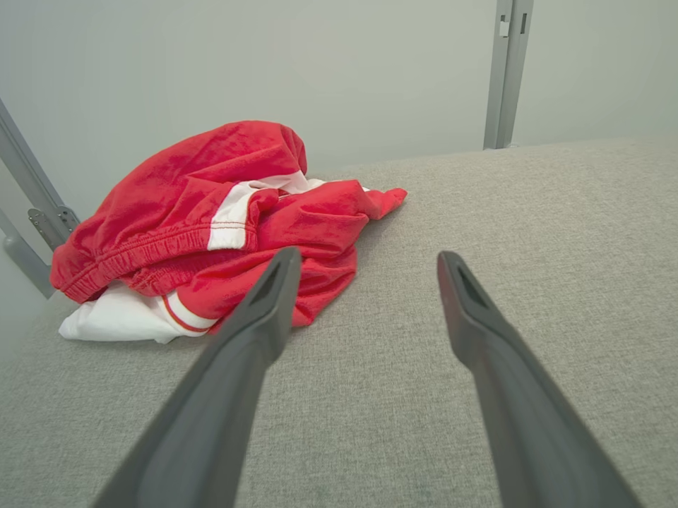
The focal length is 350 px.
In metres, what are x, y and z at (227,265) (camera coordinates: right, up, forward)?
(-0.071, -0.007, 0.225)

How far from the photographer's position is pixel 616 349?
18.8 centimetres

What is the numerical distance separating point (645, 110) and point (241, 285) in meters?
0.92

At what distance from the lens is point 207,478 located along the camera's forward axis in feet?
0.19

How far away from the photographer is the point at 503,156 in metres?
0.40

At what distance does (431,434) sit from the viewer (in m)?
0.17

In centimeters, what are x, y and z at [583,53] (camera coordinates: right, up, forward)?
(46.7, 38.5, 61.0)

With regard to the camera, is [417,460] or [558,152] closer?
[417,460]

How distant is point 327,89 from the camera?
605mm

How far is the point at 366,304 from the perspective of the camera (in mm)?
238

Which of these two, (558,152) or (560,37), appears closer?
(558,152)

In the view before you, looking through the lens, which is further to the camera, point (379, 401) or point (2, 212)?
point (2, 212)

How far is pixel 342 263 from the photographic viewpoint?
25.1 centimetres

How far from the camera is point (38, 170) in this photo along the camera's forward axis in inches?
27.48

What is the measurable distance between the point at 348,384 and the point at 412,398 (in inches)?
1.43

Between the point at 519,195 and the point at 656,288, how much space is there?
134mm

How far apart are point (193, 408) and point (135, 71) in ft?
2.27

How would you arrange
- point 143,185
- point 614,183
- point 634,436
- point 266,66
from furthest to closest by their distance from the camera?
point 266,66
point 614,183
point 143,185
point 634,436

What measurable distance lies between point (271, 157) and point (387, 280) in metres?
0.13

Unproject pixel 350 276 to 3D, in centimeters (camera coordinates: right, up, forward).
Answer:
(0.9, -1.6, 25.1)

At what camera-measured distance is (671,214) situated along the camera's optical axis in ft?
0.86

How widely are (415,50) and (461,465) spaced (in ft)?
2.07

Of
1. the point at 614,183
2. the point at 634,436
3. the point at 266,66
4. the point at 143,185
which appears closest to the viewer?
the point at 634,436
